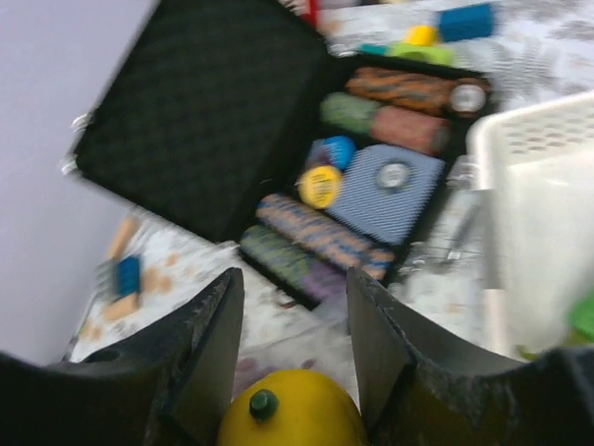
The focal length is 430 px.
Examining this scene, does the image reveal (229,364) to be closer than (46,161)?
Yes

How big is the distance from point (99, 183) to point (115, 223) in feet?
1.229

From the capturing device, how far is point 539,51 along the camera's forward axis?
432mm

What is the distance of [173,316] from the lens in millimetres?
98

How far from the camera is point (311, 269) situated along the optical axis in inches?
17.64

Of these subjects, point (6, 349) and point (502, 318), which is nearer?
point (502, 318)

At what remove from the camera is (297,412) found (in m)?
0.091

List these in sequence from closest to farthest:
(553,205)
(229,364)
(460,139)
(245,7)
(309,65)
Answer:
(229,364)
(553,205)
(460,139)
(245,7)
(309,65)

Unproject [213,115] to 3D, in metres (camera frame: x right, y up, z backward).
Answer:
(-0.100, 0.129, -0.509)

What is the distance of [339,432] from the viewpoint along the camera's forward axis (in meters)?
0.090

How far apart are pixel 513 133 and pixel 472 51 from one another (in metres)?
0.159

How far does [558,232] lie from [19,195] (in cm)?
75.3

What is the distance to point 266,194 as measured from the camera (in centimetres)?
53.0

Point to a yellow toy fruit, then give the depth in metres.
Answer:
[296,421], 0.089 metres

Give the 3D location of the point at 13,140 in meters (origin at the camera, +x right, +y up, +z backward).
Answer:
(-0.446, 0.129, -0.662)

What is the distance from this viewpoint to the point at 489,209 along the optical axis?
33.1 centimetres

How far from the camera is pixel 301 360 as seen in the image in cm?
47.2

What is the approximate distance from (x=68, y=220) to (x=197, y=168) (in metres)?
0.379
